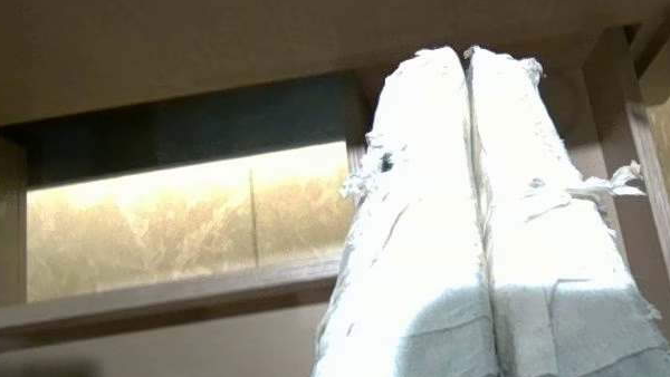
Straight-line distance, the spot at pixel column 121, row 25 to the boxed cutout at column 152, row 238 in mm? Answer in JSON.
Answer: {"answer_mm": 644}
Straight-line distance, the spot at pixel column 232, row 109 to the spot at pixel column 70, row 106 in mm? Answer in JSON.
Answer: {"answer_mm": 275}
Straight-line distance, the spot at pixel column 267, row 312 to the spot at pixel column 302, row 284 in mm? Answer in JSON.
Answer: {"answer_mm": 98}
